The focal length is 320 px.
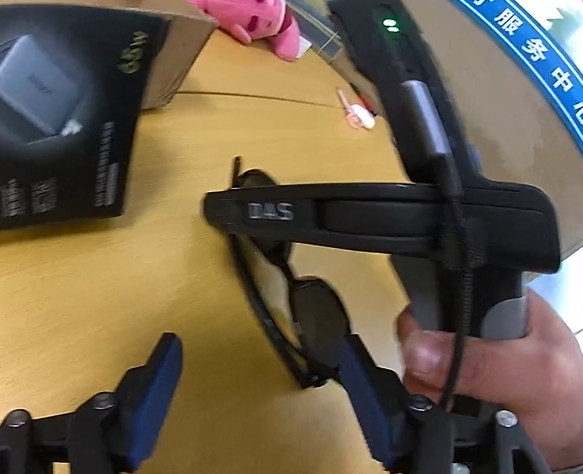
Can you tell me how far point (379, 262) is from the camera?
0.31 metres

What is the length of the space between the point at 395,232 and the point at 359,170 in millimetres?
332

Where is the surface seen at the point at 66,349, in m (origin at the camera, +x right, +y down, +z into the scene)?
(-0.100, 0.050, 0.108)

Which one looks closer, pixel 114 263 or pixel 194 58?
pixel 114 263

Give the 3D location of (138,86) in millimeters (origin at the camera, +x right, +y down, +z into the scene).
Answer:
(-64, -66, 113)

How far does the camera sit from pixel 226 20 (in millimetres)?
405

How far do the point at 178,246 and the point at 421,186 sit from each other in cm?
14.2

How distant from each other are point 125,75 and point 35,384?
139mm

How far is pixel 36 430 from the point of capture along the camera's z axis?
5.3cm

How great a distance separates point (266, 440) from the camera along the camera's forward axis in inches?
5.65

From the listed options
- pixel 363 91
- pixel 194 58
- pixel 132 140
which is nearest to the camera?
pixel 132 140

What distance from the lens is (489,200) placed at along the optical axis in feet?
0.24

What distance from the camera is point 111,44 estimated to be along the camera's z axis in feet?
0.31

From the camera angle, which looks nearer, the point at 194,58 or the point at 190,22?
the point at 190,22

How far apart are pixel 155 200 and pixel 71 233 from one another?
0.06 metres

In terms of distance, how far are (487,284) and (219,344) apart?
0.13 metres

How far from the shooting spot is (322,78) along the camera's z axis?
560mm

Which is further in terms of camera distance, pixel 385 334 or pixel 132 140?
pixel 385 334

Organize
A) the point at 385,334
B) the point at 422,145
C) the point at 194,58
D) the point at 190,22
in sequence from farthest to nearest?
the point at 385,334 → the point at 194,58 → the point at 190,22 → the point at 422,145

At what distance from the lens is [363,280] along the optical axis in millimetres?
272

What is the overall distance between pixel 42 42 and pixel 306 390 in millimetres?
223

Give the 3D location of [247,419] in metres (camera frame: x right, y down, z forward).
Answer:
(-0.022, 0.096, 0.145)

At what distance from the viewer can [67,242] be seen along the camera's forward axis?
0.13m
